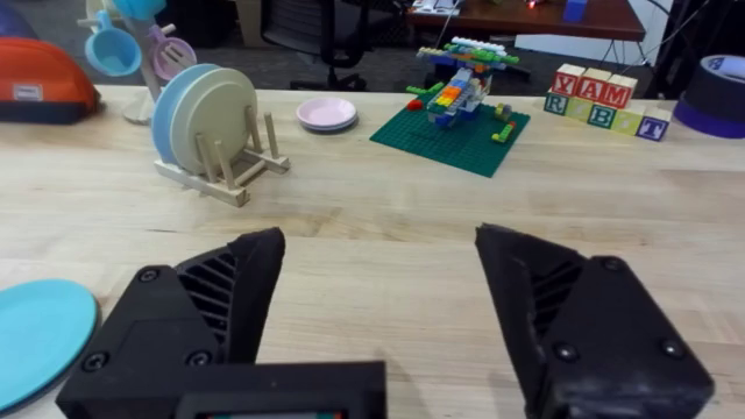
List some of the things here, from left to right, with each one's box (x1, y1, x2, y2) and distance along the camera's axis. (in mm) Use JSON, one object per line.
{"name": "blue plate", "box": [0, 279, 97, 412], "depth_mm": 328}
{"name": "blue cup", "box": [85, 10, 142, 77], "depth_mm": 535}
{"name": "pink cup", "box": [149, 26, 197, 80], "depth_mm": 586}
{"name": "blue plate", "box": [151, 64, 219, 164], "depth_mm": 401}
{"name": "beige plate", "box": [170, 69, 257, 173], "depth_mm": 417}
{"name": "pink plate", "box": [296, 98, 356, 128], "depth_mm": 580}
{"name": "green building block baseplate", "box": [370, 104, 530, 177], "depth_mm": 523}
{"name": "colorful toy brick model", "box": [417, 37, 519, 128], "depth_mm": 501}
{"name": "colorful toy brick model", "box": [544, 64, 672, 141], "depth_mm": 547}
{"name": "wooden letter block", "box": [544, 90, 569, 115], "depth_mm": 582}
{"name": "wooden letter block", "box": [552, 64, 586, 97], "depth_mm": 558}
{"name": "wooden letter block", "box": [566, 97, 594, 122], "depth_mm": 567}
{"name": "wooden letter block", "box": [576, 69, 611, 101], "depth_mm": 542}
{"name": "wooden letter block", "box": [588, 104, 617, 128], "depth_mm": 555}
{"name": "wooden letter block", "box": [599, 74, 638, 108], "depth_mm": 526}
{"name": "wooden letter block", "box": [610, 105, 646, 136], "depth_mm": 541}
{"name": "wooden letter block", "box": [637, 107, 672, 142], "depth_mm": 525}
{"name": "tape roll", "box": [674, 55, 745, 139], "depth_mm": 527}

